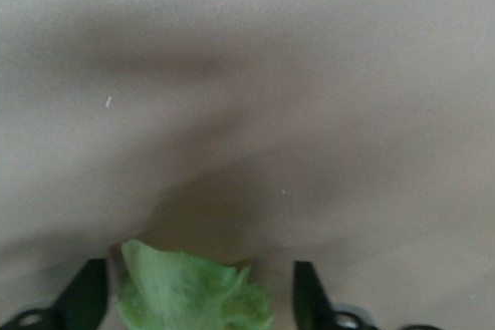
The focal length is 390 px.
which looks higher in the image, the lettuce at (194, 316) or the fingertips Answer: the fingertips
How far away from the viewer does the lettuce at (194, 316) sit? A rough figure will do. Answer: 14 centimetres
